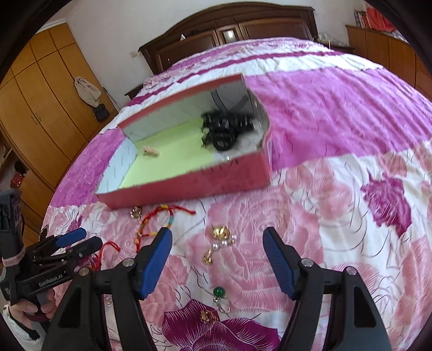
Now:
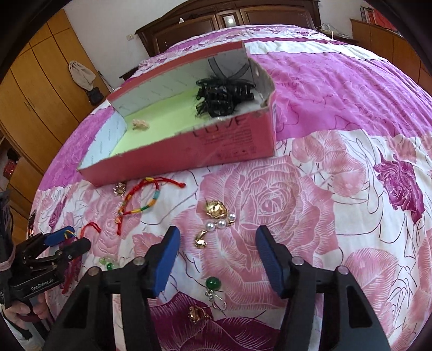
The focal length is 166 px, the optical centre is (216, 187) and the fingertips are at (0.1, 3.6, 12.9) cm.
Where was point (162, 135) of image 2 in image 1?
[174, 170]
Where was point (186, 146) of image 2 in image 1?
[195, 181]
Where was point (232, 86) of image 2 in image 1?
[234, 119]
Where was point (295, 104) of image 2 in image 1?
[290, 134]
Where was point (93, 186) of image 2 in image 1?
[109, 208]
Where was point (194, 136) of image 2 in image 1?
[202, 174]
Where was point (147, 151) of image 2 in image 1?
[161, 184]
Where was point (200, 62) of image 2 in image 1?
[203, 95]
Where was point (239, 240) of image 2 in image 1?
[238, 255]
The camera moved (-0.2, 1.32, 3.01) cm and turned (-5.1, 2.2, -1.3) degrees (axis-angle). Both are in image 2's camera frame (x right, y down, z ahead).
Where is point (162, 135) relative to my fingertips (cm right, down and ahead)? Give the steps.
In image 1: (174, 170)
Lens distortion: too large to triangulate
Depth ≈ 22.5 cm
Right of the camera ≈ -7.8 cm
Down from the camera ≈ -7.6 cm
From the fingertips = (right, down, depth) - fingertips = (-7.8, -7.6, 22.5) - (0.1, 3.6, 12.9) = (-7.9, -11.2, 9.6) cm
Is that point where the fingertips would close? no
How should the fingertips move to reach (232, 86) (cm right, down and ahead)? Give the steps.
In image 1: (234, 119)
Lens distortion: too large to triangulate
Depth ≈ 17.7 cm
Right of the camera ≈ 2.0 cm
Down from the camera ≈ -12.5 cm
From the fingertips = (right, down, depth) - fingertips = (2.0, -12.5, 17.7) - (0.1, 3.6, 12.9) = (1.9, -16.1, 4.8) cm
Is that point where the fingertips would close? no
